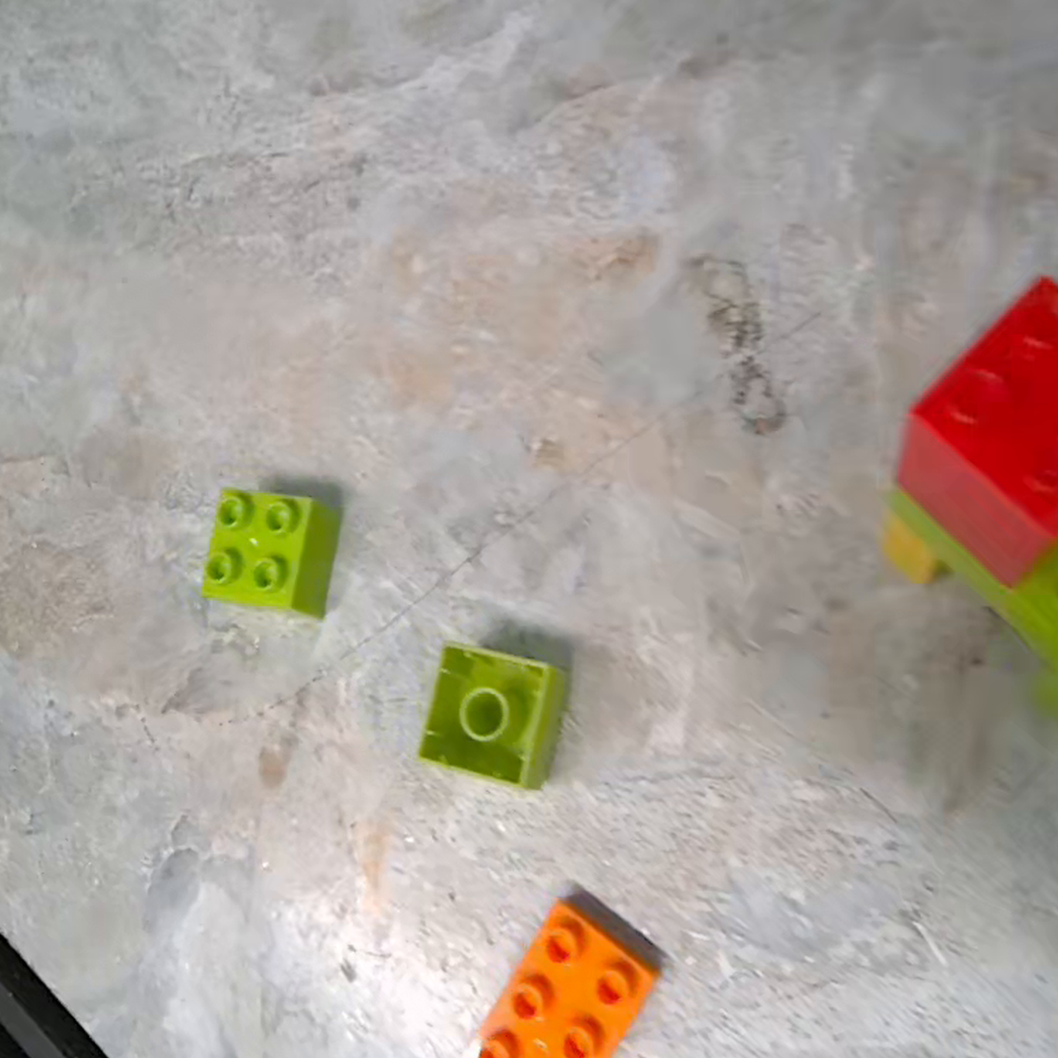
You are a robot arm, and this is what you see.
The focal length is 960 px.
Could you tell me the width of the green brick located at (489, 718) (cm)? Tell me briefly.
It measures about 3.6 centimetres.
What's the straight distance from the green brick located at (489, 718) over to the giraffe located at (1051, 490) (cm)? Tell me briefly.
roughly 15.0 centimetres
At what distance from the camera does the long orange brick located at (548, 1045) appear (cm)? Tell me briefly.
I'd say 24.8 centimetres.
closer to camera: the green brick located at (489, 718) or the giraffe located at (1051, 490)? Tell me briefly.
The giraffe is nearer.
